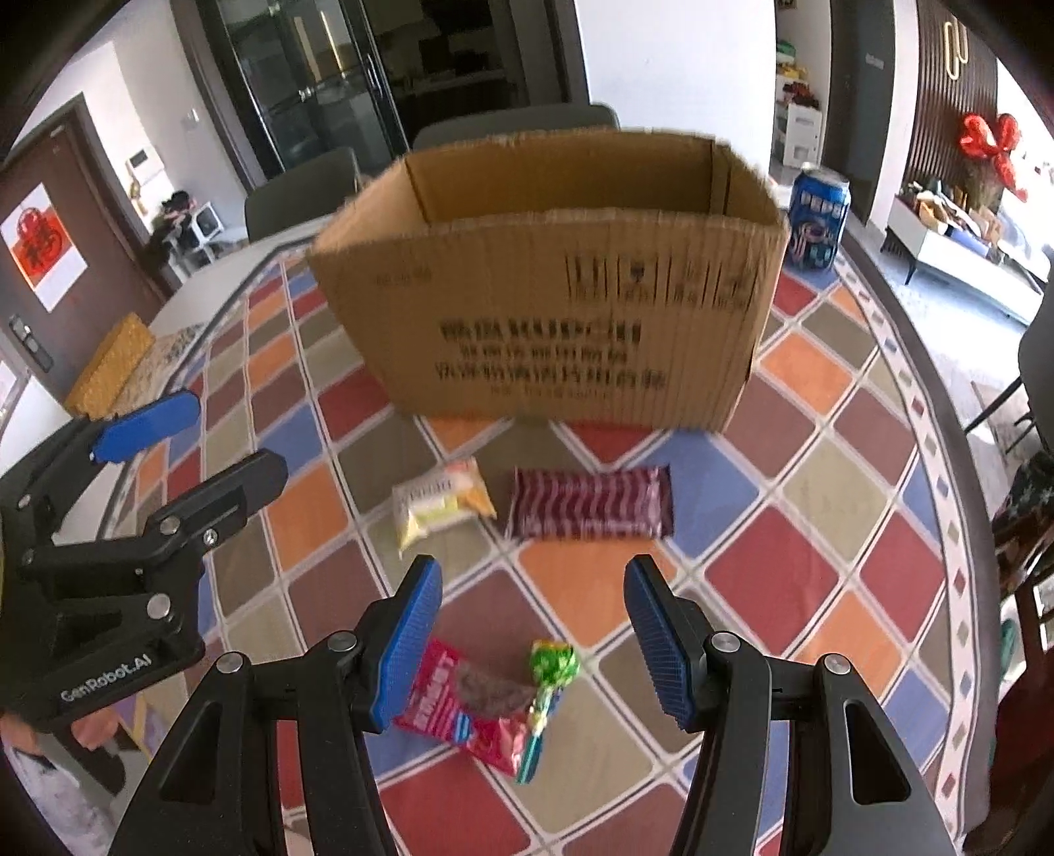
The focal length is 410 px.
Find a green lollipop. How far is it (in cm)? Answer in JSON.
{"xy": [551, 679], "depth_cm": 17.1}
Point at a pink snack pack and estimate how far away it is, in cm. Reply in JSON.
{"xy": [462, 698], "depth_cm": 17.3}
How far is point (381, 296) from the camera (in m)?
0.18
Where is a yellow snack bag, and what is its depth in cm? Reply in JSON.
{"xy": [437, 504], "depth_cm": 22.0}
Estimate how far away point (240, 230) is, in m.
1.37
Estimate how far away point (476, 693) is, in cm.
17.6
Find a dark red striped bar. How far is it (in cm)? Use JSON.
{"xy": [589, 504], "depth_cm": 22.5}
